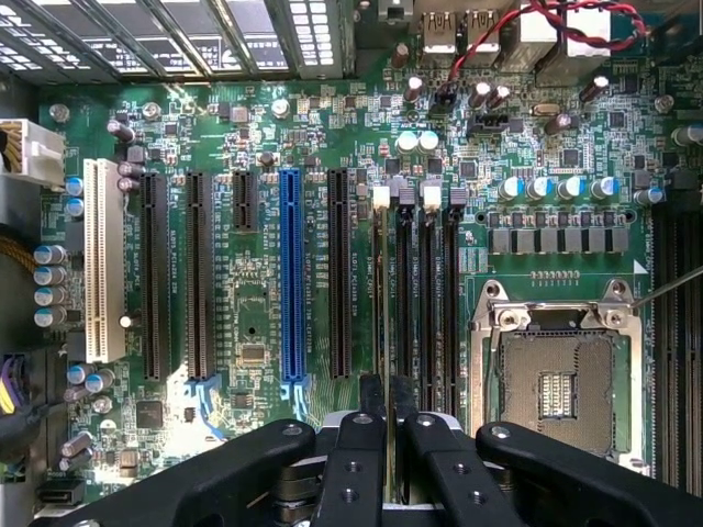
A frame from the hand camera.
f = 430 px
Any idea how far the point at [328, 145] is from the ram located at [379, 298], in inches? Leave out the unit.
2.8
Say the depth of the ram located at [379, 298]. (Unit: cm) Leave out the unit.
19.3
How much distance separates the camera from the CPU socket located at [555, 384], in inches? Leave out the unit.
7.5
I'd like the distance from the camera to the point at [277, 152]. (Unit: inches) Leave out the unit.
7.7
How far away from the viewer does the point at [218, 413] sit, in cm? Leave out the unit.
19.5
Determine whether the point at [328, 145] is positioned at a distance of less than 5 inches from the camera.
nope
